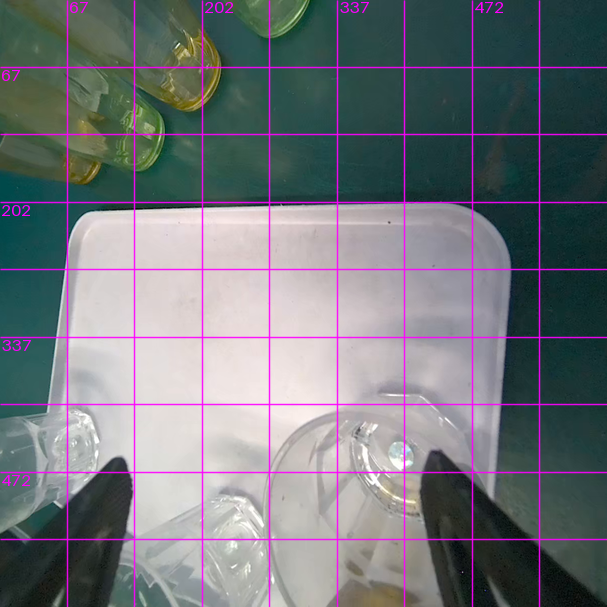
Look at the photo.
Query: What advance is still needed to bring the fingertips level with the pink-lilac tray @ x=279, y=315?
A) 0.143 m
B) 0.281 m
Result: A) 0.143 m
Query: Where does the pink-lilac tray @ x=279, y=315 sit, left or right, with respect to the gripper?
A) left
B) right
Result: B) right
